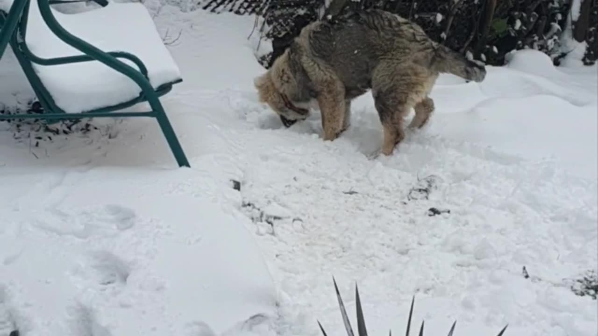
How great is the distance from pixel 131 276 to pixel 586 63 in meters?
5.77

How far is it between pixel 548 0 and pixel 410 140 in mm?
3094

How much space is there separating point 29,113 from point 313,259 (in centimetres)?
198

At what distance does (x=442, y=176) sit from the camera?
4.28 meters

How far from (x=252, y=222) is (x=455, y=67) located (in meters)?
1.90

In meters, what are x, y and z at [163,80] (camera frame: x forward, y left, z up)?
(3.59, 0.75, 0.49)

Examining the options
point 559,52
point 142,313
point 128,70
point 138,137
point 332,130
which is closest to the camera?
point 142,313

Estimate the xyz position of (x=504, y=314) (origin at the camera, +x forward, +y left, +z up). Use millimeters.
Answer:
(3023, -962, -688)

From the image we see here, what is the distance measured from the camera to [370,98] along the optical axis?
5.47m

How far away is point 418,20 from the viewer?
21.5ft

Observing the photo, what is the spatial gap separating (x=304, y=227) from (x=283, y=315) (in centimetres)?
88

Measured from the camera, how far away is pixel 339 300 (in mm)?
2168

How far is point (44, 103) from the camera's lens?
3504mm

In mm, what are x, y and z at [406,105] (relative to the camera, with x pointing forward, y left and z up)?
(4492, -746, 437)

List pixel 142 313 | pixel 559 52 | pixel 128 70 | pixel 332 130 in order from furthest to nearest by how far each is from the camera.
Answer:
1. pixel 559 52
2. pixel 332 130
3. pixel 128 70
4. pixel 142 313

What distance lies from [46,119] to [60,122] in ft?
1.61

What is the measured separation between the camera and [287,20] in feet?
20.6

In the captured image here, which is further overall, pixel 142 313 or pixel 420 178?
pixel 420 178

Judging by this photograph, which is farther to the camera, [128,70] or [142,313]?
[128,70]

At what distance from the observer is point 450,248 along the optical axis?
3.56 meters

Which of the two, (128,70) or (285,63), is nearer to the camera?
(128,70)

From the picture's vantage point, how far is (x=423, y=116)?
15.9 ft

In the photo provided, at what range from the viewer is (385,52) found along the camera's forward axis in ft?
14.8
